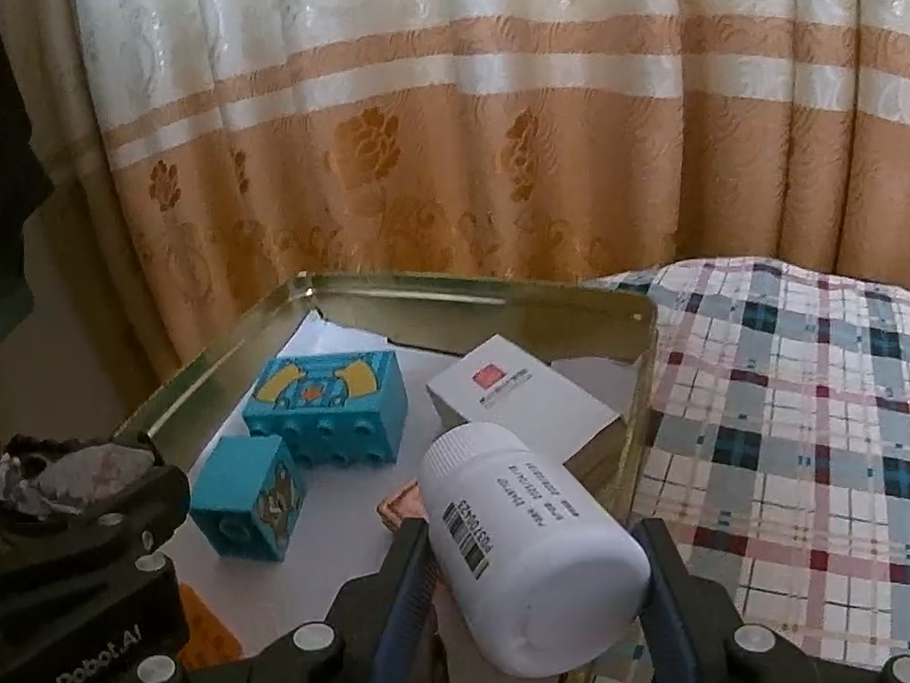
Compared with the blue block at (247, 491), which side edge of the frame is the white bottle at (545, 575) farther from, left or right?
left

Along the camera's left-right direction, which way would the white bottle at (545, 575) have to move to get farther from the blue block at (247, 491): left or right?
right

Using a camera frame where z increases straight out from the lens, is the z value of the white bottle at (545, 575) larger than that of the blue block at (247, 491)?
no

